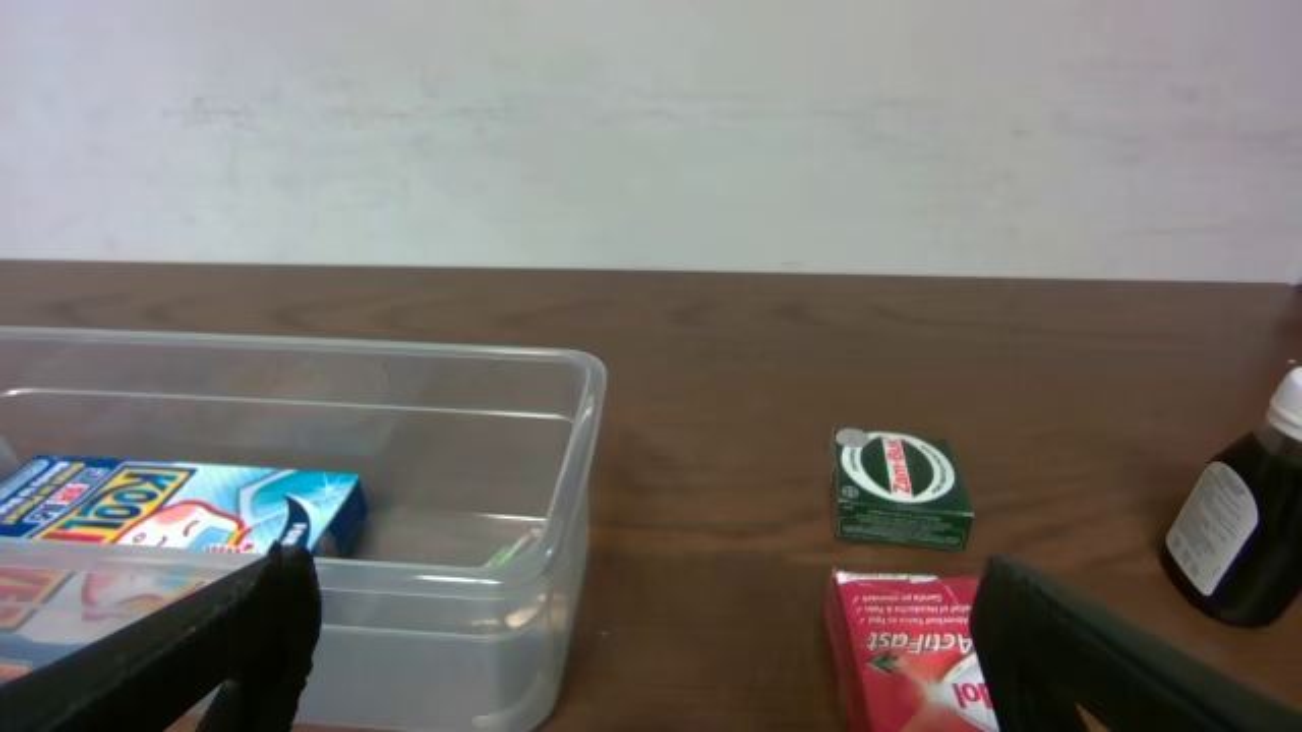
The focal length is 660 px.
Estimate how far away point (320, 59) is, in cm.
52.7
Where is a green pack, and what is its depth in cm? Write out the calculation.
Location: (902, 497)
Opposite edges: (835, 482), (965, 495)
Apparent size = √((965 − 835)² + (495 − 482)²) = 131 px
Actual size ≈ 6.1 cm
Depth = focal length × actual size / apparent size = 660 × 6.1 / 131 = 30.7 cm
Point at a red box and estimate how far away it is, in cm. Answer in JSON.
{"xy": [898, 613], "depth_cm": 24.7}
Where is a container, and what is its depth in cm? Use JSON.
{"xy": [458, 423], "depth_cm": 31.2}
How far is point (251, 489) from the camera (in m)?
0.306
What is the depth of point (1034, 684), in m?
0.082
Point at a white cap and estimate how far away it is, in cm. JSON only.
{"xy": [1286, 403], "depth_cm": 25.3}
